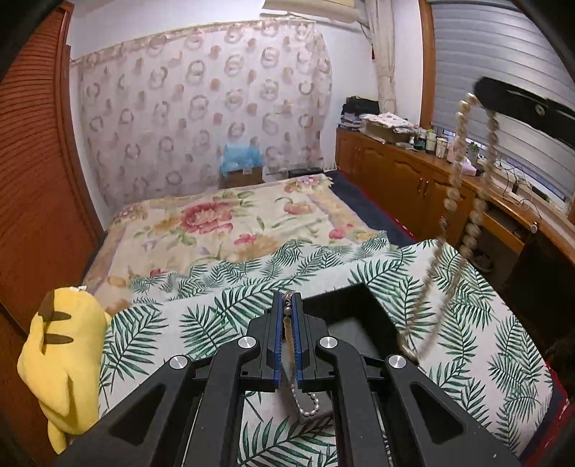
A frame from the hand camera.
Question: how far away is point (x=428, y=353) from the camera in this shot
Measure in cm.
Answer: 22.7 cm

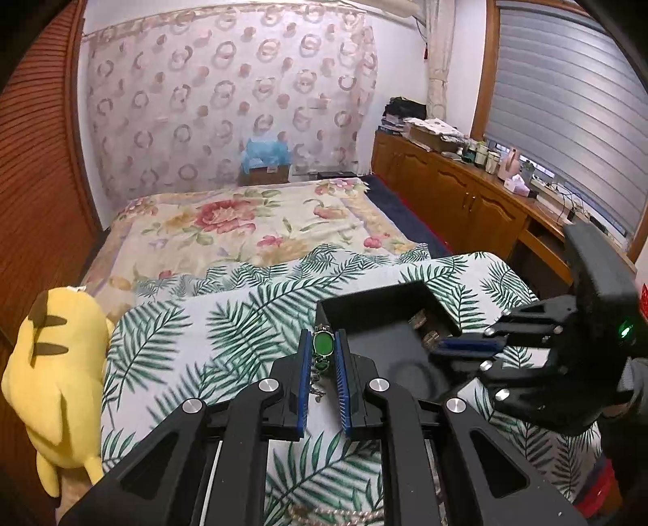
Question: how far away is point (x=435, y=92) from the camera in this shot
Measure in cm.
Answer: 150.3 cm

